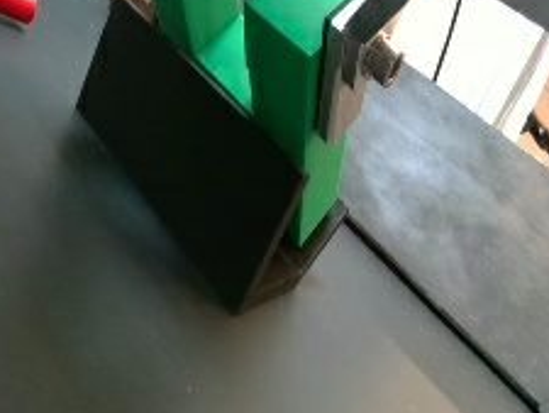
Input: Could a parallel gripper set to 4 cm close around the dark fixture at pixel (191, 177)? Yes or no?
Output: No
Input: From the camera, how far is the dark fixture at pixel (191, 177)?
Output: 16 cm
